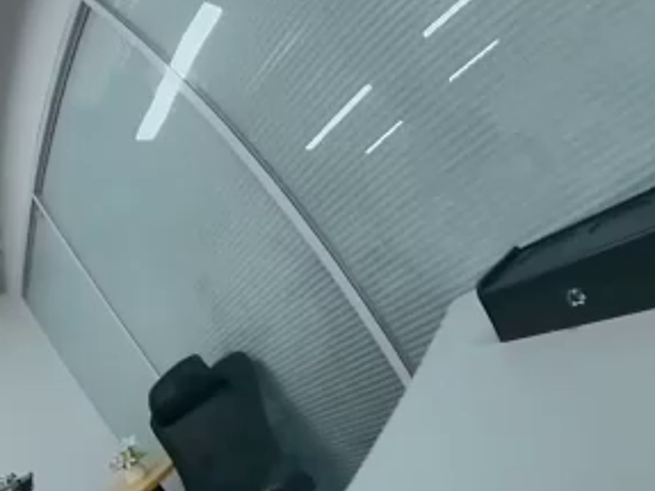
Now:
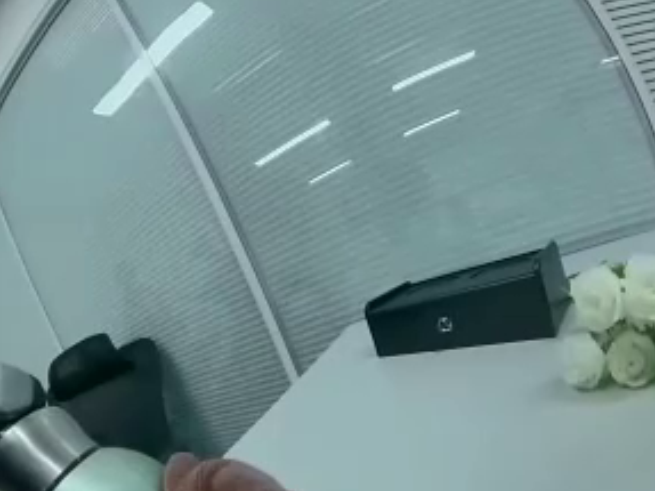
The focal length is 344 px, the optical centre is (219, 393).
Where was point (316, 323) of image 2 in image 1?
[414, 306]
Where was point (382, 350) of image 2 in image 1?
[504, 334]
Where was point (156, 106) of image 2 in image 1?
[195, 116]
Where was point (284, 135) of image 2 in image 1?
[333, 113]
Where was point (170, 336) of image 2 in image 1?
[262, 345]
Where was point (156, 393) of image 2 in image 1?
[256, 406]
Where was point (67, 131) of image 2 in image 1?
[115, 163]
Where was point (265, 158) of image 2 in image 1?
[314, 140]
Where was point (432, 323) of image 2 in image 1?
[560, 296]
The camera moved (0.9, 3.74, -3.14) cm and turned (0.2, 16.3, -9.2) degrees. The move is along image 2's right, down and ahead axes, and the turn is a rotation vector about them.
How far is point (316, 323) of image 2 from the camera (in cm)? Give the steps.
Match in image 1: (414, 306)
Lens distortion: too large to triangulate
Depth ≈ 94.4 cm
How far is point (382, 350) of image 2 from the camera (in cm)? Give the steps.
Match in image 1: (504, 334)
Lens distortion: too large to triangulate
Depth ≈ 47.1 cm
